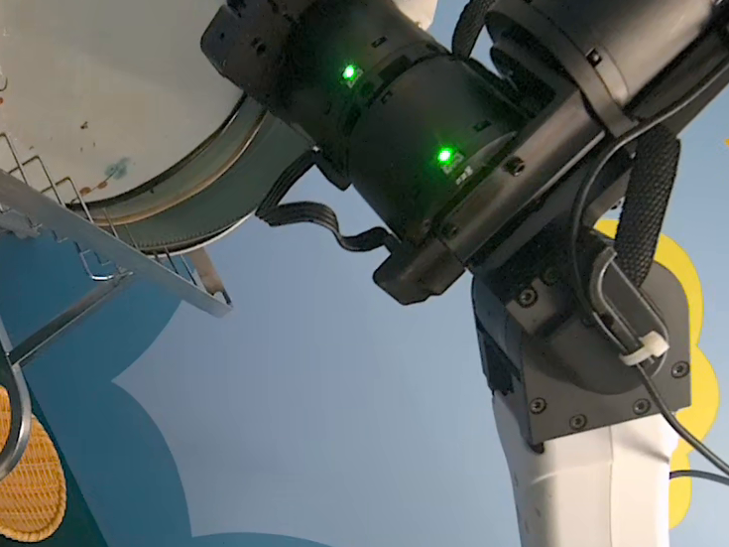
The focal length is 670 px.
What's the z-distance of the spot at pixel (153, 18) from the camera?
It's about 0.369 m away.
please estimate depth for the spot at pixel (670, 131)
Looks like 0.263 m.
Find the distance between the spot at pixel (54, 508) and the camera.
That's 0.621 m.
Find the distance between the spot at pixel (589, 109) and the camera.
0.249 m or so.
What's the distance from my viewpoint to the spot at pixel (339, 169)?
It's 0.287 m away.
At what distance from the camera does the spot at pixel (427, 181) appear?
That's 0.253 m.
